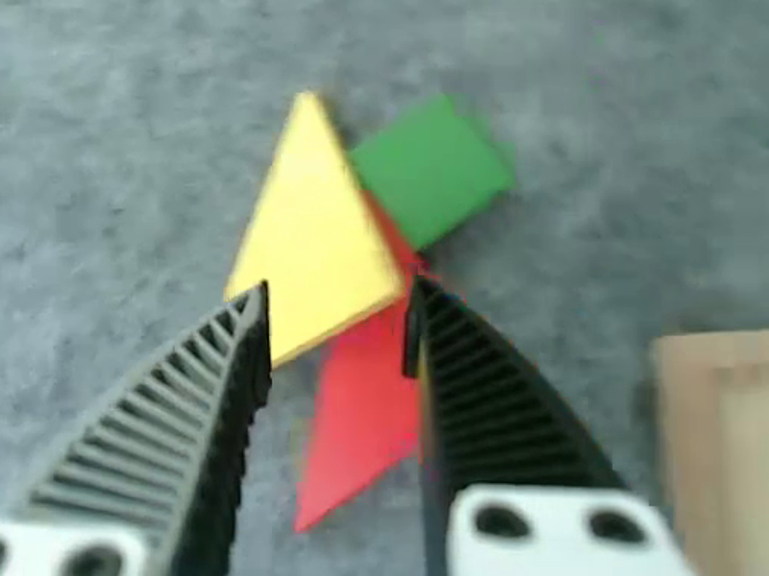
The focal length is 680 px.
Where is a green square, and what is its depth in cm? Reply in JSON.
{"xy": [432, 169], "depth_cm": 19.2}
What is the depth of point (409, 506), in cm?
18.9
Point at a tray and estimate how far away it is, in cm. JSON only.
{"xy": [687, 427], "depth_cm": 18.1}
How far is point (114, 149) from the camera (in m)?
0.218
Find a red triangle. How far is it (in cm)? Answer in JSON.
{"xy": [360, 405], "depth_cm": 18.5}
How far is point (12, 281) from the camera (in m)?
0.214
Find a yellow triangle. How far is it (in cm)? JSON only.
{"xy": [312, 231], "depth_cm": 18.9}
